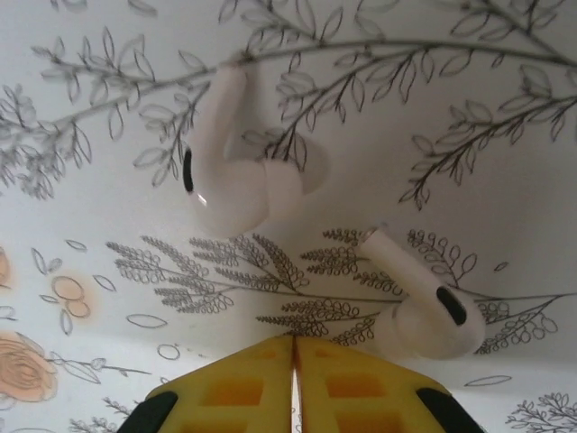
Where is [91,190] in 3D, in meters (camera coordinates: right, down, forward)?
(-0.047, -0.006, 0.083)

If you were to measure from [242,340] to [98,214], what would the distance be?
0.048 metres

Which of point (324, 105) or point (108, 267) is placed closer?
point (324, 105)

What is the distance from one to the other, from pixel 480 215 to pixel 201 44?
66mm

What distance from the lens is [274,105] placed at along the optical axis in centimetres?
7.0

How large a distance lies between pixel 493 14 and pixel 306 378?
0.074 meters

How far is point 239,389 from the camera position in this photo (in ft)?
0.234

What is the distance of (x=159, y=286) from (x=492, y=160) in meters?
0.082

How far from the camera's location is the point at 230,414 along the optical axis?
58mm

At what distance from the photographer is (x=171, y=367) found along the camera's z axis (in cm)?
10.1

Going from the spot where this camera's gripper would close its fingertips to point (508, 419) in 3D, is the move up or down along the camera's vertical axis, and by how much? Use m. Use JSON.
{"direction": "down", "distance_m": 0.018}

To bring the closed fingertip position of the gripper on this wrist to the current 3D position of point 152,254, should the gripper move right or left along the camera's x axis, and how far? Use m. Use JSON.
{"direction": "left", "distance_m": 0.036}

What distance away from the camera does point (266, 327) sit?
9.1cm

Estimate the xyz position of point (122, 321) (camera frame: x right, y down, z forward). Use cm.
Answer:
(-4.7, 2.9, 9.7)

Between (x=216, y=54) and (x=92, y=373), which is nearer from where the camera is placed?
(x=216, y=54)

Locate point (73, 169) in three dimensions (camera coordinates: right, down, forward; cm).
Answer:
(-5.1, -1.1, 8.1)

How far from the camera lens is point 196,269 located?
0.087 metres

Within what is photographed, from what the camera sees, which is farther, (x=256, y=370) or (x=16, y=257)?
(x=16, y=257)

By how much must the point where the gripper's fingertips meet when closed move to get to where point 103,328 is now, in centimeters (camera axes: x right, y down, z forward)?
(-5.4, -0.4, 0.5)

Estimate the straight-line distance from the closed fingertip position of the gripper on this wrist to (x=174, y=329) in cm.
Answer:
3.3

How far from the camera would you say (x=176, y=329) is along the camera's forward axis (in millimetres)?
95

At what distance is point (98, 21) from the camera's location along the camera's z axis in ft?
0.226

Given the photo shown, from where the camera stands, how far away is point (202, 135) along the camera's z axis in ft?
0.244

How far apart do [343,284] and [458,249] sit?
0.027 meters

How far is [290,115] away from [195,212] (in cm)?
3.1
